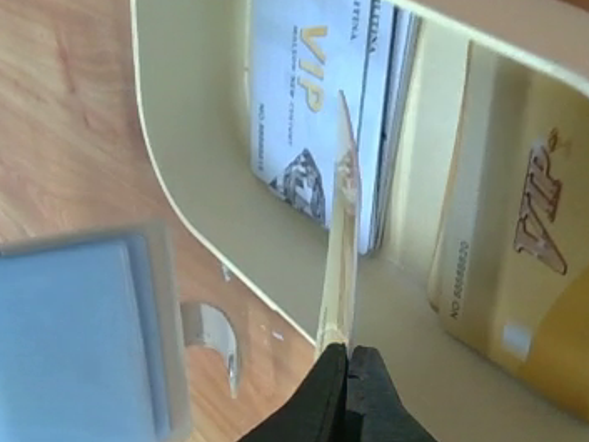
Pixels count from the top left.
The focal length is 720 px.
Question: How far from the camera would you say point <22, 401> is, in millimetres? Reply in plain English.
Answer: The camera is separated from point <22, 401> by 263 millimetres.

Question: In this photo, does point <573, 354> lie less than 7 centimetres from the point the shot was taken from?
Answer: Nope.

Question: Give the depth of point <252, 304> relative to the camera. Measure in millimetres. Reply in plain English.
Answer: The estimated depth of point <252, 304> from the camera is 322 millimetres.

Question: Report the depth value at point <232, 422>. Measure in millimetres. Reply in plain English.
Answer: Point <232, 422> appears at a camera distance of 379 millimetres.

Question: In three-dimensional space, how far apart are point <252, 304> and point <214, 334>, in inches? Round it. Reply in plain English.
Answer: The actual distance between point <252, 304> and point <214, 334> is close to 2 inches.

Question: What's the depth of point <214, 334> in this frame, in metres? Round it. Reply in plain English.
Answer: From the viewpoint of this photo, point <214, 334> is 0.36 metres away.

